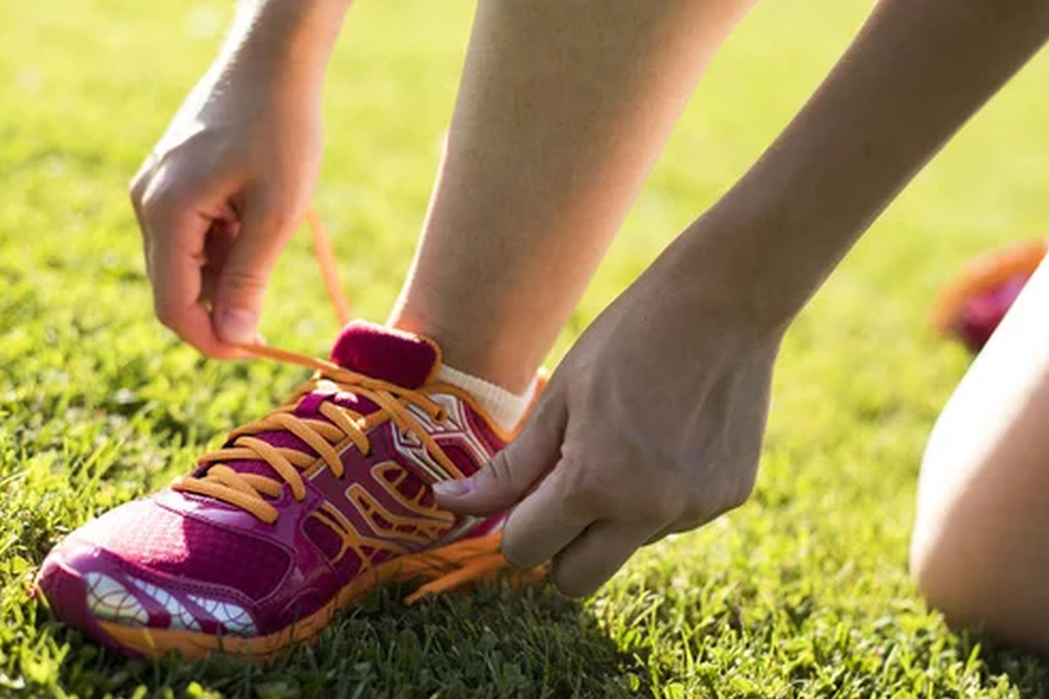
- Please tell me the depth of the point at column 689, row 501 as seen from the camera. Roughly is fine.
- Estimated at 741 millimetres.
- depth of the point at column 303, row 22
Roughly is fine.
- Looks like 856 millimetres.
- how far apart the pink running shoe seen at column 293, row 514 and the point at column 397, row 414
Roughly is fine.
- roughly 69 millimetres
